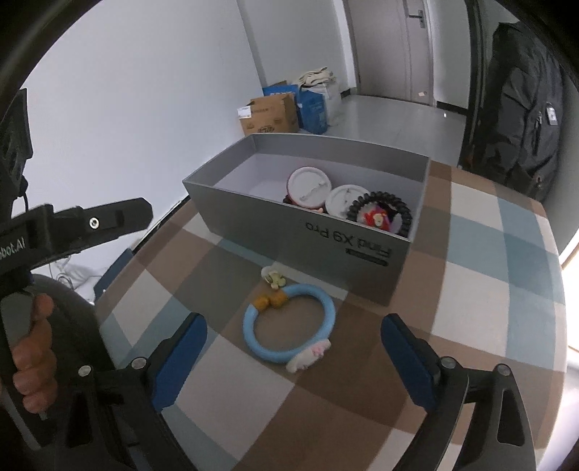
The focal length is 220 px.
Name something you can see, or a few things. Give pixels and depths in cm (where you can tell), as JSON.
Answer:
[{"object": "small pale clip", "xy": [273, 277], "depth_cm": 16.0}, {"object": "grey box", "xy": [289, 225], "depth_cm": 12.9}, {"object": "blue ring bracelet", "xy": [287, 328]}, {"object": "black coiled band", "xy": [380, 212]}, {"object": "counter", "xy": [481, 253], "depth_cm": 14.0}]

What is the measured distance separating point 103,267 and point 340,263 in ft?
3.406

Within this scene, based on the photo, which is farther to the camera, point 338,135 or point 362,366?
point 338,135

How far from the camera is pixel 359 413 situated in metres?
0.096

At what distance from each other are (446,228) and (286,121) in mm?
1016

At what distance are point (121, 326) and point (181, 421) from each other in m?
0.114

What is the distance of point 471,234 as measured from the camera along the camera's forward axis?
6.09 inches

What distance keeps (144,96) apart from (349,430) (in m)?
1.112

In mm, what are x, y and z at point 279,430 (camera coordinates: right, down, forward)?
(-9, 100, 96)

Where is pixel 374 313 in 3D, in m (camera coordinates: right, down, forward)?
(0.051, 0.040, 0.134)

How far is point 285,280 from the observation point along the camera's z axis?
0.162m

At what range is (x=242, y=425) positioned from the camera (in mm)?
100

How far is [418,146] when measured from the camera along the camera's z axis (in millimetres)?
1075

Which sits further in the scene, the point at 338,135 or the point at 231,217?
the point at 338,135

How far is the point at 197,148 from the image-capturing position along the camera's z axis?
0.930m

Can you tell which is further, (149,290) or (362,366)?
(149,290)

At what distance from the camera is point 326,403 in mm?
103

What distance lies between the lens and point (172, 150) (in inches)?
32.62
